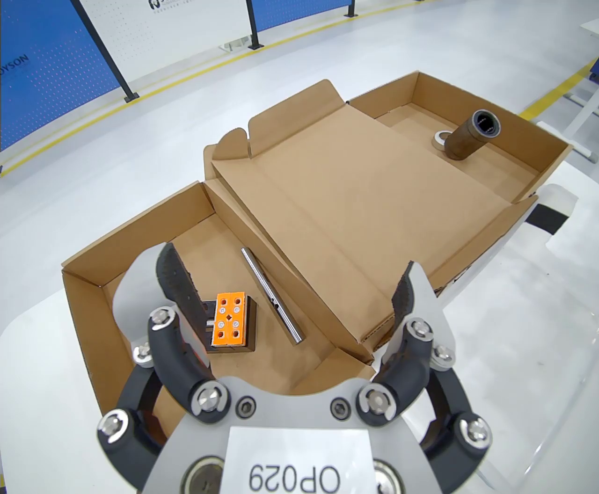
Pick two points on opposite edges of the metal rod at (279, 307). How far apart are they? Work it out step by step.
True size ≈ 15.2 cm
Opposite edges: (243, 247), (301, 342)
Size in the image = √((301 - 243)² + (342 - 247)²) = 111 px
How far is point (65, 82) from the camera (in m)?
1.81
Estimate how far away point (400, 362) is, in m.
0.07
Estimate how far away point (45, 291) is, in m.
1.14
